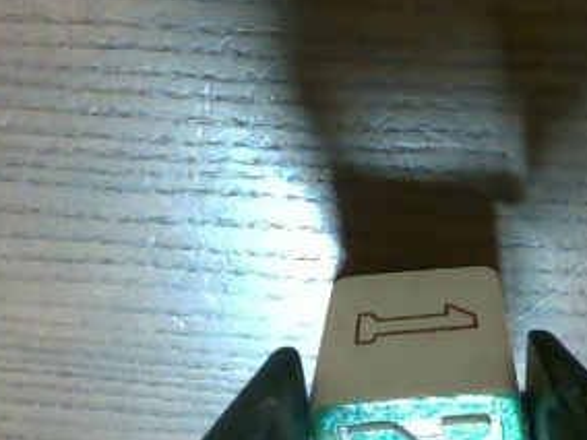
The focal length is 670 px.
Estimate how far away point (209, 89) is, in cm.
10.6
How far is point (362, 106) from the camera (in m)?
0.106
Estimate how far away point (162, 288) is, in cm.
12.1
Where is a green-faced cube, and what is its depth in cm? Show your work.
Position in the image: (418, 436)
Edge pixels: (312, 412), (518, 396)
Span in the image = √((518 - 312)² + (412 - 396)²) = 207 px
Actual span ≈ 2.7 cm
Depth = focal length × actual span / span in the image = 670 × 2.7 / 207 = 8.7 cm
